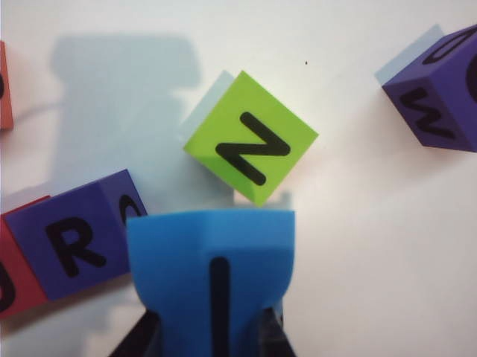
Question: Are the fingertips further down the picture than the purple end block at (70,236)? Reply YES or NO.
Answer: YES.

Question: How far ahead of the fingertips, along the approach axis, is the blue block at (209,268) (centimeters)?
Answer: Approx. 0.9 centimeters.

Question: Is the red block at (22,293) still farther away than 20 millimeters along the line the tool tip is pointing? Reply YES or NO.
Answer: YES.

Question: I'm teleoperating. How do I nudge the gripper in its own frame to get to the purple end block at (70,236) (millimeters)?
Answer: Left by 79 millimeters / down by 29 millimeters / forward by 71 millimeters.

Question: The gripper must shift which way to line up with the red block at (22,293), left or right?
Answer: Left.

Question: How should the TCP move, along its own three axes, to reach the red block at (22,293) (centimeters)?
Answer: Left by 10.6 centimeters / down by 5.7 centimeters / forward by 5.9 centimeters.

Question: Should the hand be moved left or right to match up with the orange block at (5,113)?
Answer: Left.

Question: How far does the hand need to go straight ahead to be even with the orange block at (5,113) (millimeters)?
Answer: Approx. 128 millimeters.

